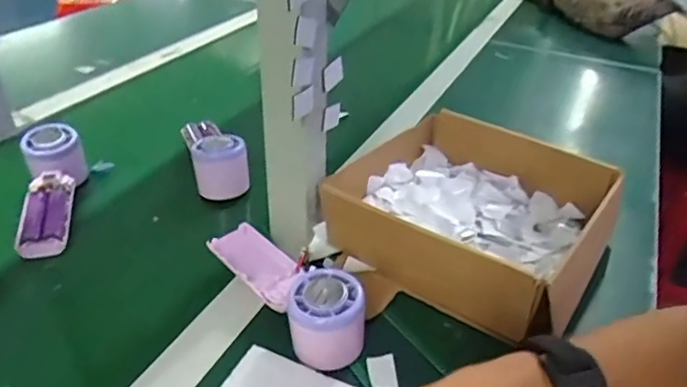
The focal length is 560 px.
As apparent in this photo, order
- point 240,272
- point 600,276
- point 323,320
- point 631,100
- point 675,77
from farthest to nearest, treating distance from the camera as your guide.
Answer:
point 675,77, point 631,100, point 600,276, point 240,272, point 323,320

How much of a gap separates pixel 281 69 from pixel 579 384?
292 mm

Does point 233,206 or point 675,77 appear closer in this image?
point 233,206

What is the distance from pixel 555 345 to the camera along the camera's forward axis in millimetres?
308

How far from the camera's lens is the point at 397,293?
1.582ft

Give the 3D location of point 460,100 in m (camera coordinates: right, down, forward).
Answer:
(0.235, -0.187, 1.128)

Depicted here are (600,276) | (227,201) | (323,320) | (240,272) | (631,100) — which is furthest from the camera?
(631,100)

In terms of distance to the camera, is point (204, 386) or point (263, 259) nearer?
point (204, 386)

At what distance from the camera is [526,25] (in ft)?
3.969

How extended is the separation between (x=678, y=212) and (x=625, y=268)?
0.923 m

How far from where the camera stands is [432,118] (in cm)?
61.7

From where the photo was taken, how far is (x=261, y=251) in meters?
0.488

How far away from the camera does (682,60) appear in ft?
4.567

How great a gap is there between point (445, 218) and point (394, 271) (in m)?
0.083

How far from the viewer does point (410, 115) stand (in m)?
1.196

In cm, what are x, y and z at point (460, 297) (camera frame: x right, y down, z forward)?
(9.4, 8.4, 45.2)

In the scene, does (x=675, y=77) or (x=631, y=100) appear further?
(x=675, y=77)

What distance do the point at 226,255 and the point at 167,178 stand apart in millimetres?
157

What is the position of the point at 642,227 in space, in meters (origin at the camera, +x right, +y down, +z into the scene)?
(0.303, 0.035, 0.568)

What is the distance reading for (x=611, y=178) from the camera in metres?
0.543

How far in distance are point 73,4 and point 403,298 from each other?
204.4cm

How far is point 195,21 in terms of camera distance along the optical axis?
1.373m

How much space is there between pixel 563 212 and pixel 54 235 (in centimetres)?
49.2
